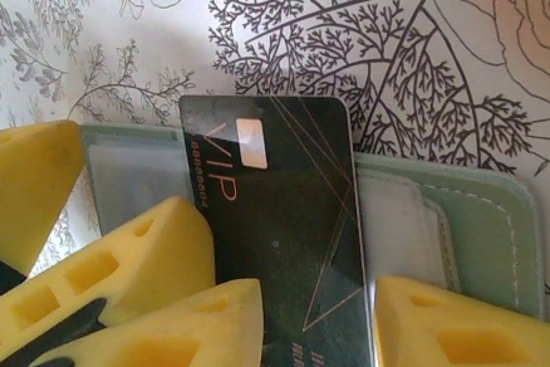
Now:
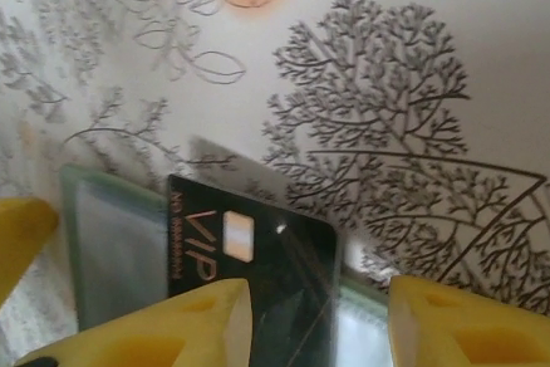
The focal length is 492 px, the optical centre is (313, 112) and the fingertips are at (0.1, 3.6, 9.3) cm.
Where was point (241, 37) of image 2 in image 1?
out of view
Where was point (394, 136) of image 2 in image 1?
out of view
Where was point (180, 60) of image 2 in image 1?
out of view
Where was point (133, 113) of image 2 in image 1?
[113, 64]
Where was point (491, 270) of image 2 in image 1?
[405, 100]
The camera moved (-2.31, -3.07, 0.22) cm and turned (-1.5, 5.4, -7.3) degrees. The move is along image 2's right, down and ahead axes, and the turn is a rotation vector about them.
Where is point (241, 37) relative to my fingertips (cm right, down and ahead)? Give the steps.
Match in image 1: out of view, so can't triangulate
Depth by eye ≈ 12.0 cm
Right of the camera = (x - centre x) * depth / focal length = (241 - 313) * 12.0 / 492 = -1.8 cm
Down from the camera = (y - centre y) * depth / focal length = (37 - 112) * 12.0 / 492 = -1.8 cm
Offset = (right, down, depth) - fingertips = (-1.8, -1.8, 12.0) - (0.1, 3.6, 9.3) = (-1.9, -5.4, 2.7) cm
Between the fingers? no
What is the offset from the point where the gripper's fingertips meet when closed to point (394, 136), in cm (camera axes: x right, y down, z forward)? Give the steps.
Match in image 1: out of view, so can't triangulate
Depth by eye ≈ 9.5 cm
Right of the camera = (x - centre x) * depth / focal length = (394 - 313) * 9.5 / 492 = 1.6 cm
Down from the camera = (y - centre y) * depth / focal length = (136 - 112) * 9.5 / 492 = 0.5 cm
Offset = (right, down, depth) - fingertips = (1.6, 0.5, 9.5) - (0.1, 3.6, 9.3) = (1.5, -3.1, 0.2) cm
Between the fingers? no
